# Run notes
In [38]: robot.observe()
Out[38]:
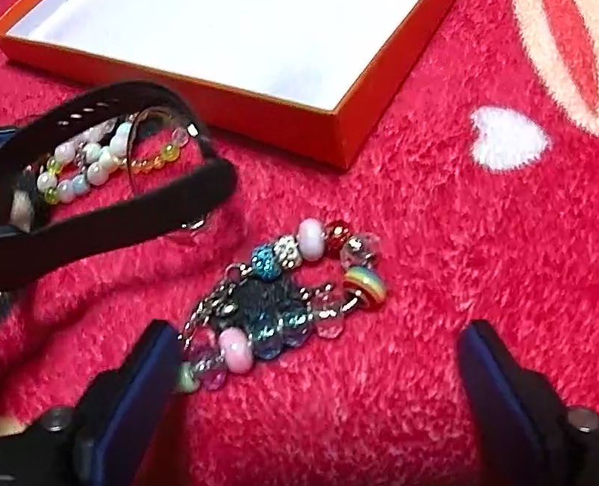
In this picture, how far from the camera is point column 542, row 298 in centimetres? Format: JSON {"value_cm": 11.9}
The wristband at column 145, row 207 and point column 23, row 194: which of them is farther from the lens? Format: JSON {"value": "point column 23, row 194"}
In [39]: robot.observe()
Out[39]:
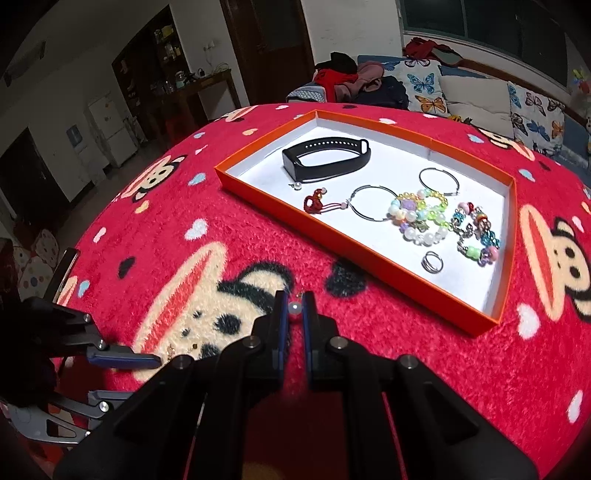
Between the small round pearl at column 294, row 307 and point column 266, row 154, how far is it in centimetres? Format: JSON {"value_cm": 22.7}
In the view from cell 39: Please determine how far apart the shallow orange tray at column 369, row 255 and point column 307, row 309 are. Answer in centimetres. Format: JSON {"value_cm": 5.9}
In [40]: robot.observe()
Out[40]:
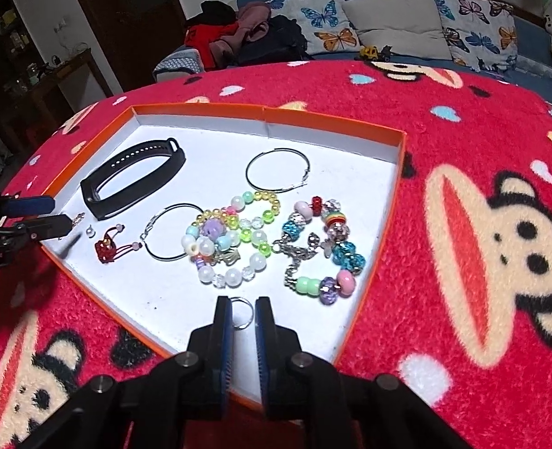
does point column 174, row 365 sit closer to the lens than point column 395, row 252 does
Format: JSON {"value": true}
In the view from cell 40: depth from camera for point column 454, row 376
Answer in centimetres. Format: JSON {"value_cm": 10.4}
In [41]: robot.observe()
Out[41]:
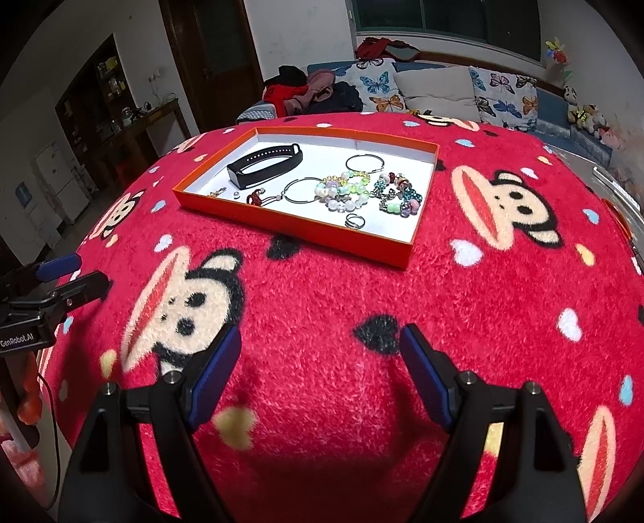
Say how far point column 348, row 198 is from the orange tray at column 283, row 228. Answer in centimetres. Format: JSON {"value_cm": 7.7}
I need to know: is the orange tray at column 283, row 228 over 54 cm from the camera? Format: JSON {"value": false}
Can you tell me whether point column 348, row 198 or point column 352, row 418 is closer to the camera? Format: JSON {"value": "point column 352, row 418"}
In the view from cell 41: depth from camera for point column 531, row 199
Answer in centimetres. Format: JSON {"value_cm": 21.5}
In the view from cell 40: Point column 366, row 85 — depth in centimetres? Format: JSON {"value_cm": 28.4}
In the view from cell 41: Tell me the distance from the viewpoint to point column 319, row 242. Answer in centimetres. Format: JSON {"value_cm": 21.2}
